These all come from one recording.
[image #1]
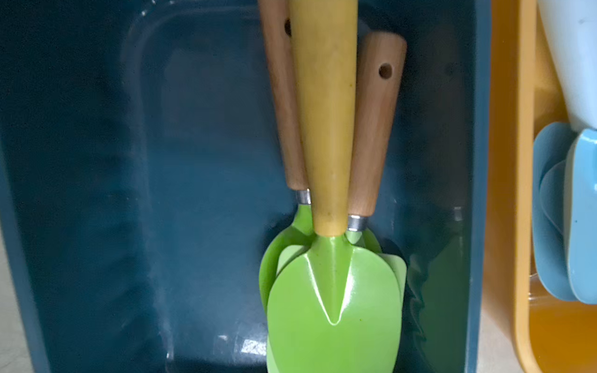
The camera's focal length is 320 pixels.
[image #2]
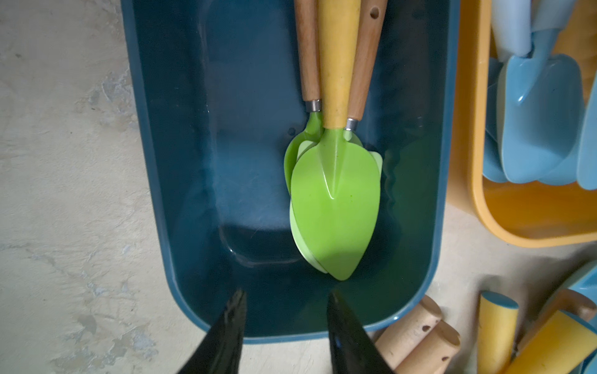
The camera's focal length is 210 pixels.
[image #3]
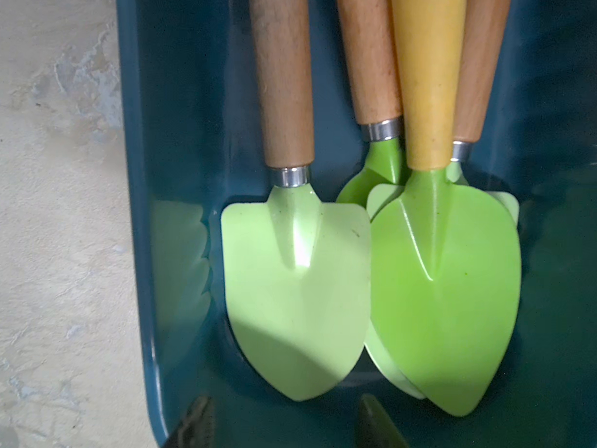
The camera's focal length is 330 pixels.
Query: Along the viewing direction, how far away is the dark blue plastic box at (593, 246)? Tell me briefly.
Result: It's about 118 millimetres away.
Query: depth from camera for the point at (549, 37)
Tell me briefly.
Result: 138 millimetres from the camera.
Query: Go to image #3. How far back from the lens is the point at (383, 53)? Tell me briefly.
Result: Close to 122 millimetres.
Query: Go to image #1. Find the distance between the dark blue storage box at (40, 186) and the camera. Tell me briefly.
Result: Estimated at 119 millimetres.
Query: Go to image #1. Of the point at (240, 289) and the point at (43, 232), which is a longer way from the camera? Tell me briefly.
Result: The point at (240, 289), it's more distant.
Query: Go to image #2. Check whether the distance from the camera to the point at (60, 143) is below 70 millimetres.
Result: No.
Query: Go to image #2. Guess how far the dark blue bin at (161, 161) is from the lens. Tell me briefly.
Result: About 111 millimetres from the camera.
